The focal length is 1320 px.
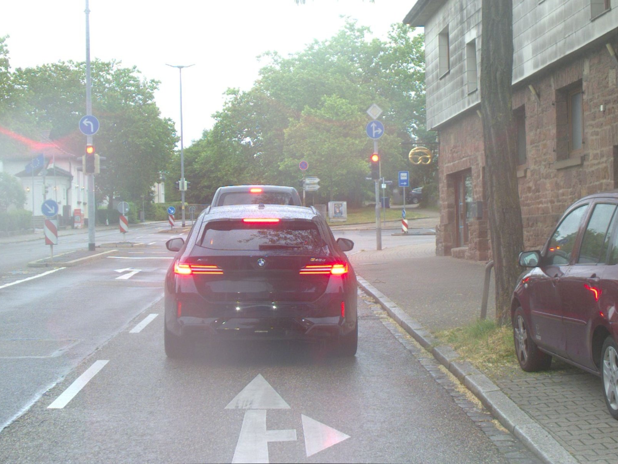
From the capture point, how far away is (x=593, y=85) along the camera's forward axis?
21.5 m

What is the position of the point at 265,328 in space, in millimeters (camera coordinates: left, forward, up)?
(393, 12127, -880)

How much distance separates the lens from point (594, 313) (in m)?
8.35

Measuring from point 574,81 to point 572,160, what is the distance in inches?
52.1

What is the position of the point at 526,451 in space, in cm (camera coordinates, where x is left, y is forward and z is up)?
(-138, 846, -138)

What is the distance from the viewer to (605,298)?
8362mm

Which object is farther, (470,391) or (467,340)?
(467,340)

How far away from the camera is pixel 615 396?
840cm

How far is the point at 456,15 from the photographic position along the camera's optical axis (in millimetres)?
31456

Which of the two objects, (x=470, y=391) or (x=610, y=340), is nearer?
(x=610, y=340)

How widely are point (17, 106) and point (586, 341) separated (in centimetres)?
5934

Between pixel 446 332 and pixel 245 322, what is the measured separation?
3.17 meters

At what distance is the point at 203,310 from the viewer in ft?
40.0

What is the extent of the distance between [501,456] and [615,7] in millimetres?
12425

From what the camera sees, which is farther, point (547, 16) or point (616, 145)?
point (547, 16)

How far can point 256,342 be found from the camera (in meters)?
12.2

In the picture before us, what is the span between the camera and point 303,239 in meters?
12.2

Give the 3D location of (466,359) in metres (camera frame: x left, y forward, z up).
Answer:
(-1.44, 12.16, -1.16)

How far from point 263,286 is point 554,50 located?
37.5 feet

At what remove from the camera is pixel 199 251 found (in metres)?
12.2

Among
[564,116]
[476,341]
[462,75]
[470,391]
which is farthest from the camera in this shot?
[462,75]

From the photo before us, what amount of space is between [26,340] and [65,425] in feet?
18.7

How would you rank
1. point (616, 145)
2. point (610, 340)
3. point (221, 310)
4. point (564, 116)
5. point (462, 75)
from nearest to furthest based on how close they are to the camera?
point (610, 340)
point (221, 310)
point (616, 145)
point (564, 116)
point (462, 75)
